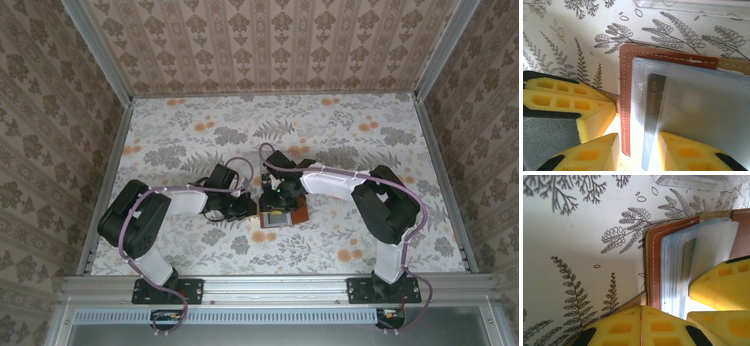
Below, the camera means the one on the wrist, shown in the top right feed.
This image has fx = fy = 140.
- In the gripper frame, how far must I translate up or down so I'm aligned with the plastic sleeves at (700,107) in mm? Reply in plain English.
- About 28 millimetres up.
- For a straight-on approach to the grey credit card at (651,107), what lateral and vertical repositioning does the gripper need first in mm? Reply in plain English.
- Move the gripper 9 millimetres right and 18 millimetres up.
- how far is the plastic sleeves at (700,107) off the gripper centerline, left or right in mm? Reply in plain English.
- About 34 millimetres right.
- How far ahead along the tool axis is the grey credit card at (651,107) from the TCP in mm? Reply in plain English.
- The grey credit card at (651,107) is 11 millimetres ahead.
